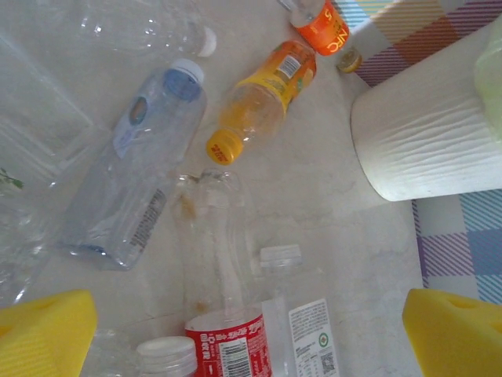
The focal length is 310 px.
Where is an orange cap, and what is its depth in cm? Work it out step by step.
Position in the image: (225, 145)
Endpoints: (212, 159), (236, 134)
Span in pixels = sqrt((236 - 212)^2 + (159 - 134)^2) = 35 px
True span: about 3.2 cm
Distance = focal length * true span / span in pixels = 310 * 3.2 / 35 = 28.3 cm
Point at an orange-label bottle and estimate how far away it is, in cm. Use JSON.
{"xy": [326, 33], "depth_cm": 45.8}
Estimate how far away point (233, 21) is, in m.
0.386
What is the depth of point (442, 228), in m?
0.672
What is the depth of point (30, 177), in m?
0.163
